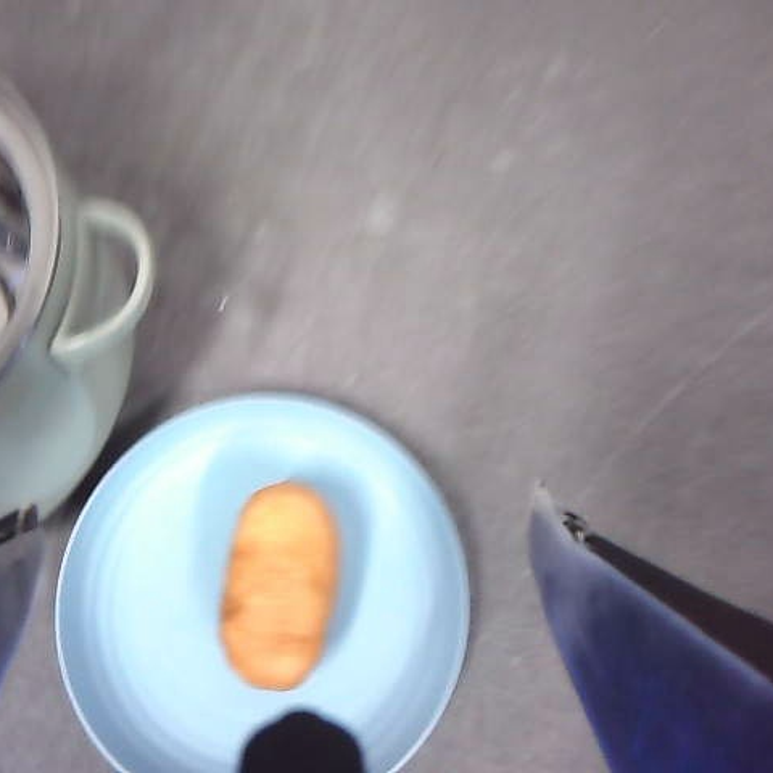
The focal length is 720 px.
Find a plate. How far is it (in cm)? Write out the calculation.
Location: (160, 701)
Edge pixels: (261, 395), (261, 727)
Span in the image = 727 - 395 = 332 px
True span ≈ 16.4 cm
Distance from the camera = focal length × true span / span in the image = 720 × 16.4 / 332 = 35.6 cm
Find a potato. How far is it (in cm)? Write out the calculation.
Location: (282, 570)
Edge pixels: (265, 688), (297, 483)
Span in the image = √((297 - 265)² + (688 - 483)²) = 207 px
True span ≈ 9.1 cm
Distance from the camera = focal length × true span / span in the image = 720 × 9.1 / 207 = 31.7 cm
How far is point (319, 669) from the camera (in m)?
0.359
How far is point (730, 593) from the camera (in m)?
0.364
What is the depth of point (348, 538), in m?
0.381
